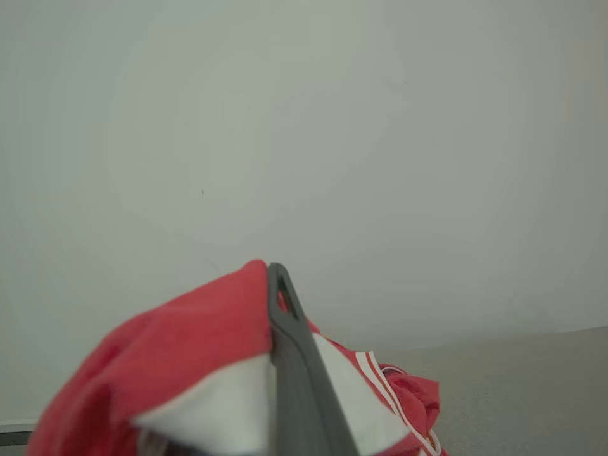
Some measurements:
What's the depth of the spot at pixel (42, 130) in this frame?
51.9 cm
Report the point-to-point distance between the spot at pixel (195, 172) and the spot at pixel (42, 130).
28.2 cm
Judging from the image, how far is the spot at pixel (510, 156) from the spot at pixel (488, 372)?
58.9 cm
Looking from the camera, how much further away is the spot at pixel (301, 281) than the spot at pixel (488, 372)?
26.9 cm
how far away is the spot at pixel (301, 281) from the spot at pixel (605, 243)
97.8 cm
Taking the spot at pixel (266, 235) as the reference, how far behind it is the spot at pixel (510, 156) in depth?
14.7 cm
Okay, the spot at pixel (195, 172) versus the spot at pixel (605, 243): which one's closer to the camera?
the spot at pixel (195, 172)
